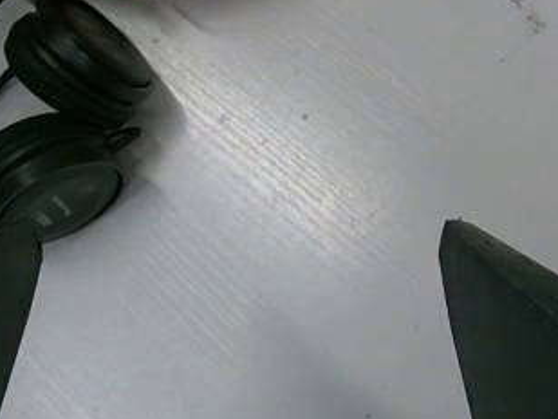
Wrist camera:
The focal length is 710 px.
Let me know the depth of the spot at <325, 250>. 33.1 cm
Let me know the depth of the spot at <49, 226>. 32.8 cm
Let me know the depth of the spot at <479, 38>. 32.9 cm
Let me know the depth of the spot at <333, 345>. 32.7 cm
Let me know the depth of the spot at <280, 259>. 33.4 cm
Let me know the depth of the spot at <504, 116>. 32.3 cm
